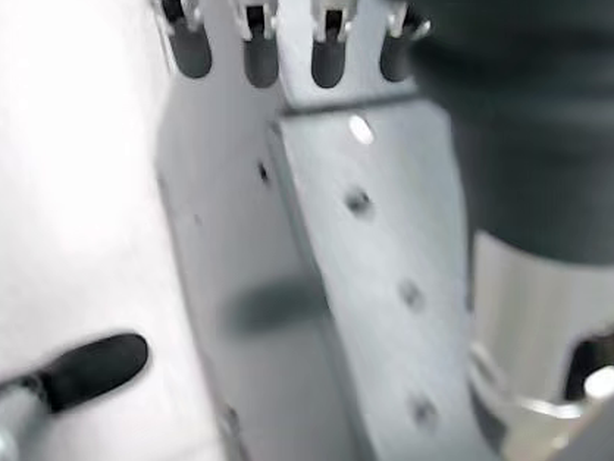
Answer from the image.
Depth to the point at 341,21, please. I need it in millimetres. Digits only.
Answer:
153
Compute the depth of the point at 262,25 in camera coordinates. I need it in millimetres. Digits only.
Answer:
159
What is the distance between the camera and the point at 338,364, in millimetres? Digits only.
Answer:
199
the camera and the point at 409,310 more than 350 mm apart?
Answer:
No
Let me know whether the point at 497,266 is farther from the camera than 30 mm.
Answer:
Yes
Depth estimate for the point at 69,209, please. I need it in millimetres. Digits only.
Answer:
562
